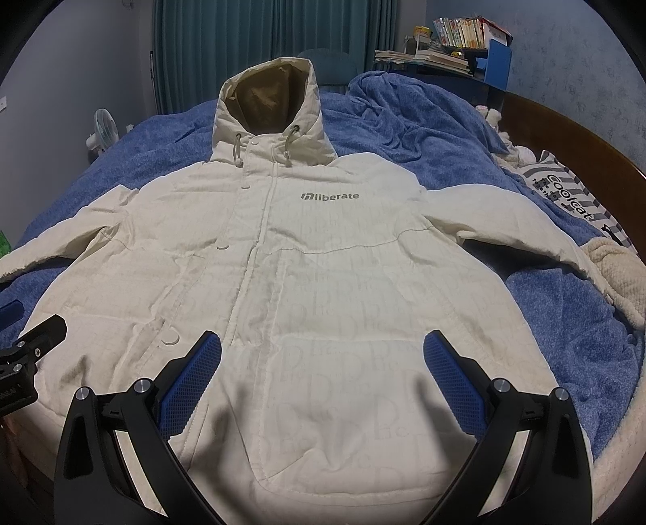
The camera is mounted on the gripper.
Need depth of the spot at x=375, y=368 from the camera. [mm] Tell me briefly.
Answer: Along the camera's viewing axis, the spot at x=375, y=368 is 145 mm out.
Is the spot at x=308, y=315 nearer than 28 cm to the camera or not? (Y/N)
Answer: Y
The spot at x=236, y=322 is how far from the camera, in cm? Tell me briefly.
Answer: The spot at x=236, y=322 lies at roughly 18.2 cm from the camera.
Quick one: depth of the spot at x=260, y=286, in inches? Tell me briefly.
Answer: In camera coordinates, the spot at x=260, y=286 has a depth of 8.7 in.
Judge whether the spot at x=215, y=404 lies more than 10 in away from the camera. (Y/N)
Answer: N
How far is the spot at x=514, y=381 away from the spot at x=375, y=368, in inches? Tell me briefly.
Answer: The distance from the spot at x=514, y=381 to the spot at x=375, y=368 is 4.3 in.
